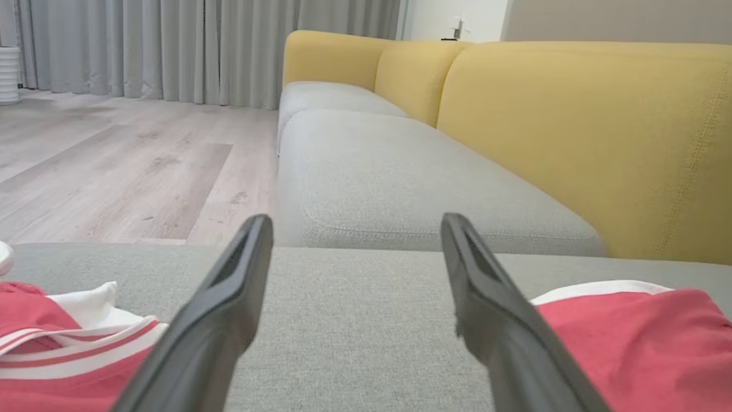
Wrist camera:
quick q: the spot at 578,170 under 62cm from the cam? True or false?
false
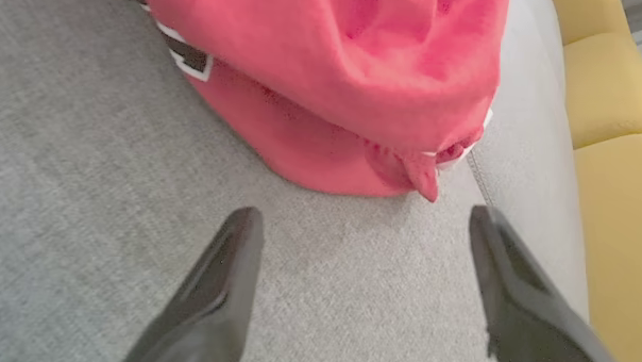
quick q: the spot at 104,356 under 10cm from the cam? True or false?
false
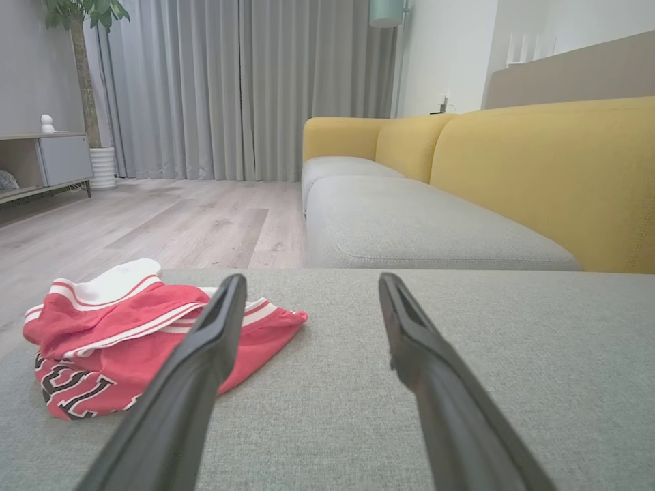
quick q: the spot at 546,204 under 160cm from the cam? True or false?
true
